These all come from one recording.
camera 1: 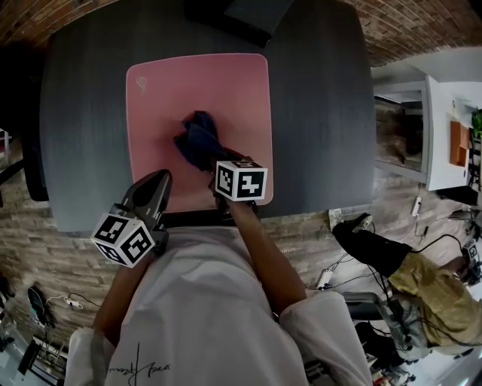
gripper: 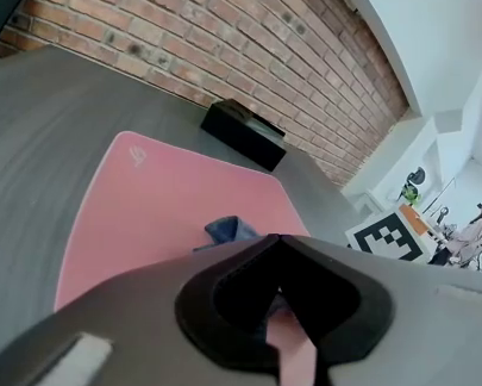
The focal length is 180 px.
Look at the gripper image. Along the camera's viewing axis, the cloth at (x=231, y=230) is twenty-six centimetres out.
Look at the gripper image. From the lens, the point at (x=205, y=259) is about eight centimetres away.
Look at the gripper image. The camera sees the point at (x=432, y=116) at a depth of seventy-three centimetres.
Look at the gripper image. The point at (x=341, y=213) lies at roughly fifty-seven centimetres from the camera.
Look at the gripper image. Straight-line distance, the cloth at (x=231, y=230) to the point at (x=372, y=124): one hundred fifteen centimetres.
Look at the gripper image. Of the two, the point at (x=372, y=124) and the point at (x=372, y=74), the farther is the point at (x=372, y=124).
